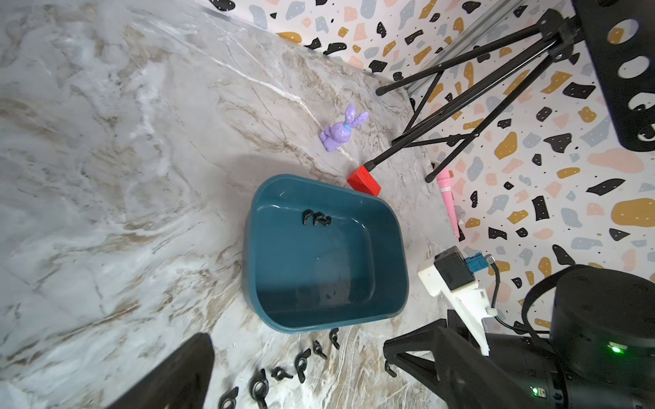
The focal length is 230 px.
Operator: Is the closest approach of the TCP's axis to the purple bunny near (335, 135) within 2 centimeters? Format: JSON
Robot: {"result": false}
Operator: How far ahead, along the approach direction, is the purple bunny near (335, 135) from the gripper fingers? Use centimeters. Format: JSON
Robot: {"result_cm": 32.9}
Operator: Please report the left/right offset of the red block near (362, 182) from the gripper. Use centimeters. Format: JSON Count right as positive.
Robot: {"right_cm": 6.9}
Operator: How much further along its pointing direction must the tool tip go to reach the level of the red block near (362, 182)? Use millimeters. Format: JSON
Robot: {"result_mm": 323}
